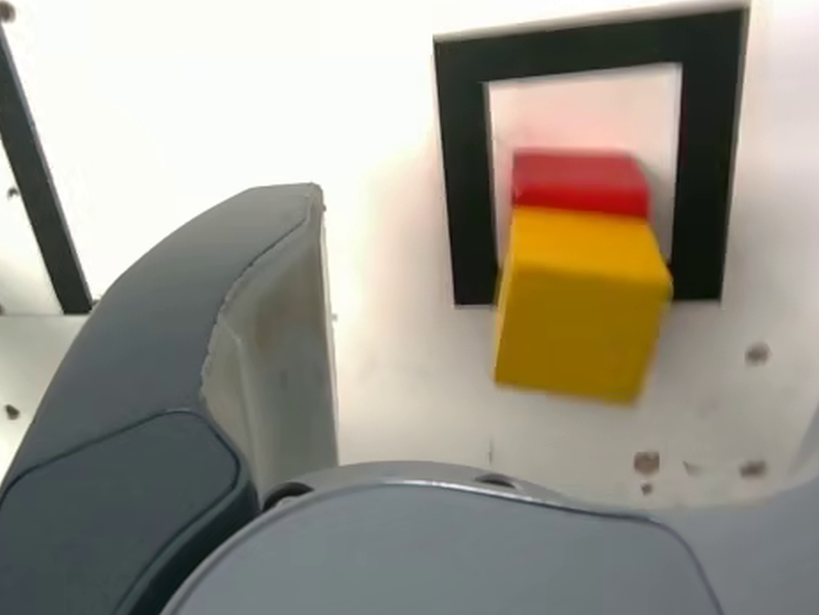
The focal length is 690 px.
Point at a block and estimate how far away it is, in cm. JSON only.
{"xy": [585, 284], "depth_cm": 18.6}
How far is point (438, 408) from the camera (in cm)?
30.7
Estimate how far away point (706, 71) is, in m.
0.223
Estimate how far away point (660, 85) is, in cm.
22.9
